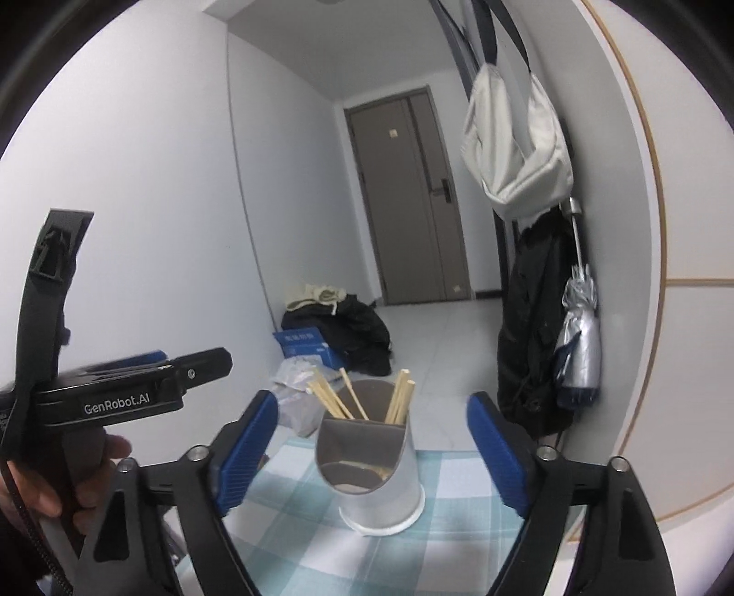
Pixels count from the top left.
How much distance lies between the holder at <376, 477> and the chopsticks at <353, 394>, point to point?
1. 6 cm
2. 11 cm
2
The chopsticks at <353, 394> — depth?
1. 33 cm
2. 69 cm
1
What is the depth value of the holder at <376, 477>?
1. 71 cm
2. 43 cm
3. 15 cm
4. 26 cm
4
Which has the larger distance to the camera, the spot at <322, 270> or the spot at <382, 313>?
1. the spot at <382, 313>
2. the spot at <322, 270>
1
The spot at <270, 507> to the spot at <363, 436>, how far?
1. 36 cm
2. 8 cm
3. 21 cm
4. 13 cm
3
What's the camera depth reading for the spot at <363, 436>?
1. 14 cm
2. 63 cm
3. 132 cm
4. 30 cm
4
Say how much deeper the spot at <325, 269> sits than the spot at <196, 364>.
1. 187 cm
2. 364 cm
1
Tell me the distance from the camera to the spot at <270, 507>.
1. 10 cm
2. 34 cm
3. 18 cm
2
